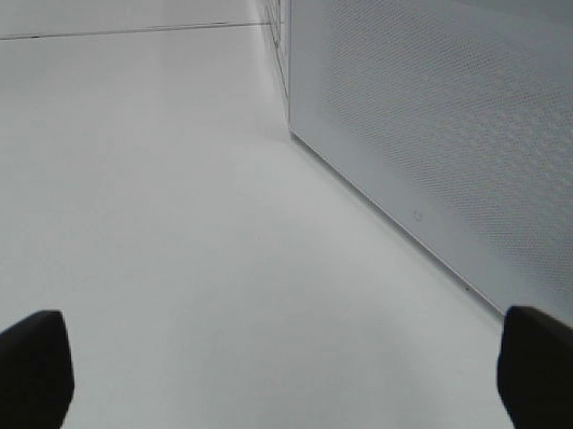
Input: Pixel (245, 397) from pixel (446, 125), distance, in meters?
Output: Roughly 0.233 meters
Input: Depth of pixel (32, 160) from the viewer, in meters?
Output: Roughly 0.528 meters
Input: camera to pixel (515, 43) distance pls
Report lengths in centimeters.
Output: Roughly 29.3 centimeters
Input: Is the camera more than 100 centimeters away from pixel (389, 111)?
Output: Nope
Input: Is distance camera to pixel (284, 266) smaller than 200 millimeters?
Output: Nope
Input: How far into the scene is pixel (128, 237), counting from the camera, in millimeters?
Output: Roughly 466 millimeters
